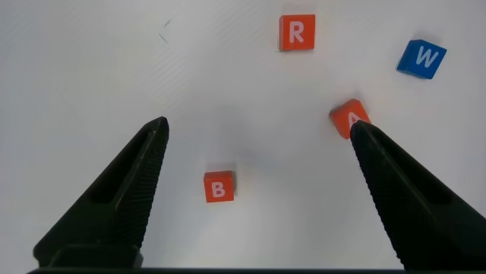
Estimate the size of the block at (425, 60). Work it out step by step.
Actual size ≈ 3.3 cm
Endpoints: (405, 52), (437, 66)
Apparent size = √((437 - 405)² + (66 - 52)²) = 35 px
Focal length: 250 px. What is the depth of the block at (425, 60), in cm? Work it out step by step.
Distance = focal length · actual size / apparent size = 250 · 3.3 / 35 = 23.6 cm
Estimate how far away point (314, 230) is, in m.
0.296
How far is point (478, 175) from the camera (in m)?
0.286
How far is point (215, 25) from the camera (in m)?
0.228
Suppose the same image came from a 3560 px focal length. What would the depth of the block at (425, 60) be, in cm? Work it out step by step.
Distance = focal length · actual size / apparent size = 3560 · 3.3 / 35 = 335.7 cm
